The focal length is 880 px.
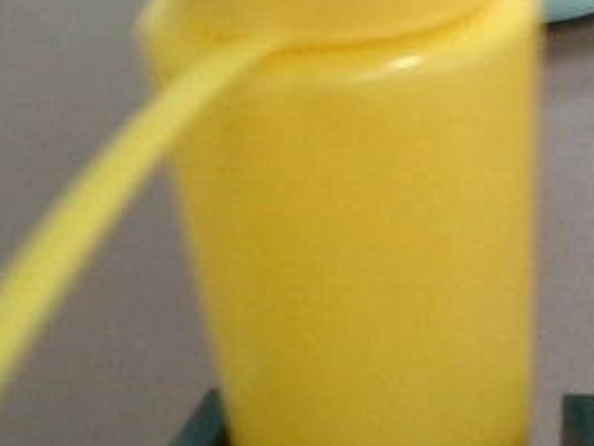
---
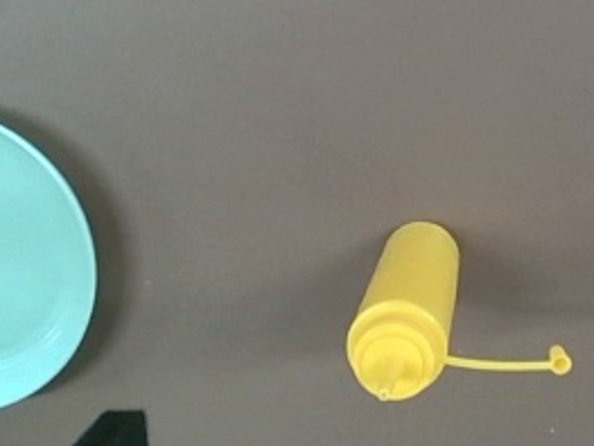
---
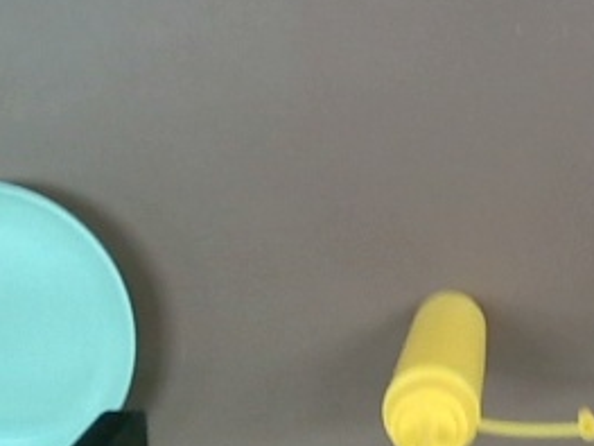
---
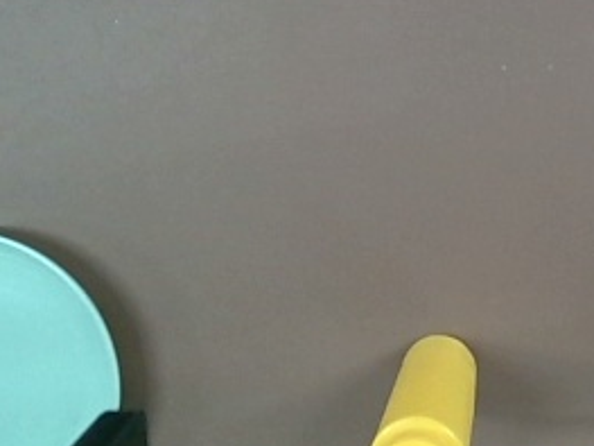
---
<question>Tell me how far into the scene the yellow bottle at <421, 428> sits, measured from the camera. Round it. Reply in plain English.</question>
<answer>The yellow bottle at <421, 428> appears at a camera distance of 43 centimetres.</answer>
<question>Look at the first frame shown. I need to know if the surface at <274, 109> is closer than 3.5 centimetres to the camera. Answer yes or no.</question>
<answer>No.</answer>
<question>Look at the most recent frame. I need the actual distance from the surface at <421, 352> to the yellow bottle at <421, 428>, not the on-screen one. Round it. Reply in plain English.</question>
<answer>The direct distance between the surface at <421, 352> and the yellow bottle at <421, 428> works out to 11 centimetres.</answer>
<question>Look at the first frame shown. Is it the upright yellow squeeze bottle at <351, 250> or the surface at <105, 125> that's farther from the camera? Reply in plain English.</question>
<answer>From the camera's viewpoint, the farther of the upright yellow squeeze bottle at <351, 250> and the surface at <105, 125> is the surface at <105, 125>.</answer>
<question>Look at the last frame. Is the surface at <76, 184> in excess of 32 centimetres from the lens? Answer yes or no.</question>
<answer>Yes.</answer>
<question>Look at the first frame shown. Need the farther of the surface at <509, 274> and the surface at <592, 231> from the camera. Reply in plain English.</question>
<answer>Of the surface at <509, 274> and the surface at <592, 231>, the more remote from the camera is the surface at <592, 231>.</answer>
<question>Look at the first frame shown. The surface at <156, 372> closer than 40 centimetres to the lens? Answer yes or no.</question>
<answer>Yes.</answer>
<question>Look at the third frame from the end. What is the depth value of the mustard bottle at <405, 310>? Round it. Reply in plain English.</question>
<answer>The camera sees the mustard bottle at <405, 310> at a depth of 42 centimetres.</answer>
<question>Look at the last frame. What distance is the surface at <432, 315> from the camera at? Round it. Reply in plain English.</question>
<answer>From where the picture was taken, the surface at <432, 315> is about 56 centimetres away.</answer>
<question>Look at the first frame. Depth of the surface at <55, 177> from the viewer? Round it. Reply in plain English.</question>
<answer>The depth of the surface at <55, 177> is 35 centimetres.</answer>
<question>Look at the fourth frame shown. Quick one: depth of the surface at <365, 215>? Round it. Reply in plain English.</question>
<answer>In camera coordinates, the surface at <365, 215> has a depth of 56 centimetres.</answer>
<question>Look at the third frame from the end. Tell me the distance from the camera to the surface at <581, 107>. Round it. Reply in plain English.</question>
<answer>The image puts the surface at <581, 107> at a depth of 50 centimetres.</answer>
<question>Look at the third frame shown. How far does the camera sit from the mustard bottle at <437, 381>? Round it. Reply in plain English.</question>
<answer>Relative to the camera, the mustard bottle at <437, 381> sits at a depth of 43 centimetres.</answer>
